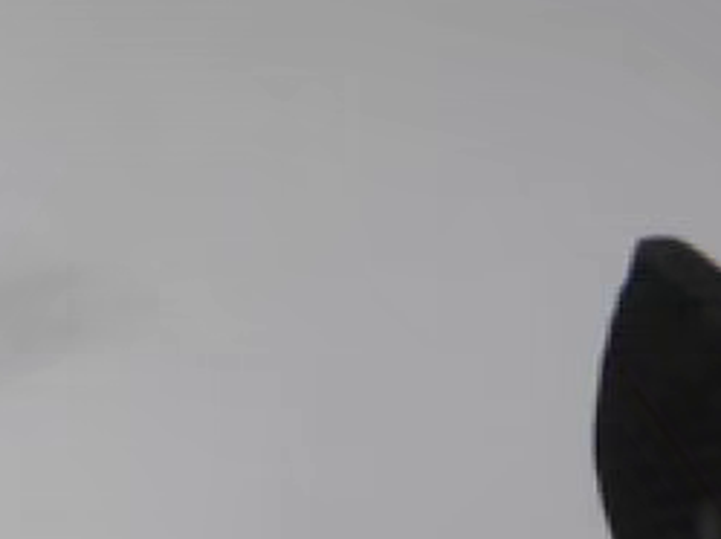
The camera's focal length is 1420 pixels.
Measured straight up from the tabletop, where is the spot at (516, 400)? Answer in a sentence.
Its height is 0.0 centimeters.

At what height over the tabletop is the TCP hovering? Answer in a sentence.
The drop is 22.2 centimeters.

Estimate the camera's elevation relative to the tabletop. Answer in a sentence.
It's 33.3 centimeters up.

